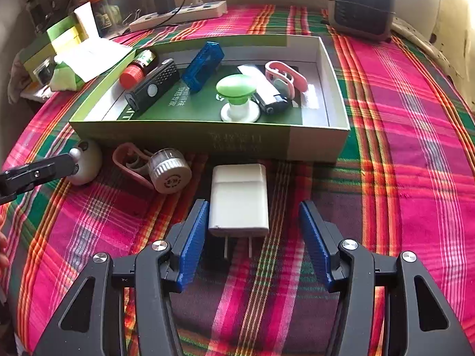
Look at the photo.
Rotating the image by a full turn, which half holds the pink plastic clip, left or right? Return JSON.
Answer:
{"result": "left"}
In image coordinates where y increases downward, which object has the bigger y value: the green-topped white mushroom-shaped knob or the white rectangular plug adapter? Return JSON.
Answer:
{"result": "the white rectangular plug adapter"}
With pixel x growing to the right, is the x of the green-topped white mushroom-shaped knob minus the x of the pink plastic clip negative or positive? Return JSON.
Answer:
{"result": "positive"}
